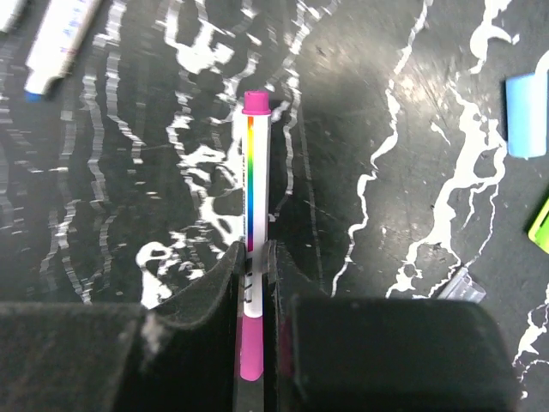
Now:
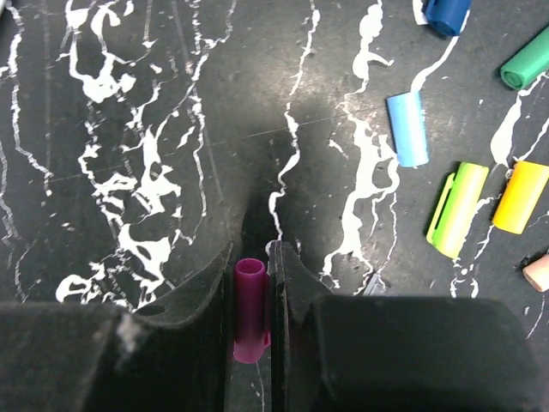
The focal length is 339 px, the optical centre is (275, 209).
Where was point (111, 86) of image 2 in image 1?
[207, 56]
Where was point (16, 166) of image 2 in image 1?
[110, 134]
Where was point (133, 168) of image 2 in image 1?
[222, 142]
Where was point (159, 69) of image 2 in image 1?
[259, 42]
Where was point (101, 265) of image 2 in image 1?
[182, 235]
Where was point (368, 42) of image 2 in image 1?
[492, 17]
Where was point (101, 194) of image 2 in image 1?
[187, 165]
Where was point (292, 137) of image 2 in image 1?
[391, 117]
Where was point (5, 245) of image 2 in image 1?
[93, 208]
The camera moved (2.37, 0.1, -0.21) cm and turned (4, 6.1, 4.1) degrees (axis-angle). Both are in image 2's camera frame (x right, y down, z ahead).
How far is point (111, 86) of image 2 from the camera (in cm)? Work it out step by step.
In image 1: (207, 56)
Lens distortion: small
With the camera's turn undone = (207, 56) rotated by (-4, -6.1, -4.1) degrees = (161, 86)
Parallax in x = 161 - 111 = 50 px
Pixels from centre = 161 - 275 = -114 px
Depth = (focal length × move right - pixels from centre × move ahead) / parallax = (339 × 2.37 - (-114) × (-0.21)) / 50 = (803.43 - 23.94) / 50 = 779.49 / 50 = 15.6 cm
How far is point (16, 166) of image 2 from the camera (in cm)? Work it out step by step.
In image 1: (110, 134)
Lens distortion: small
With the camera's turn undone = (110, 134) rotated by (-4, -6.1, -4.1) degrees = (61, 169)
Parallax in x = 61 - 16 = 45 px
Pixels from centre = 61 - 275 = -214 px
Depth = (focal length × move right - pixels from centre × move ahead) / parallax = (339 × 2.37 - (-214) × (-0.21)) / 45 = (803.43 - 44.94) / 45 = 758.49 / 45 = 16.9 cm
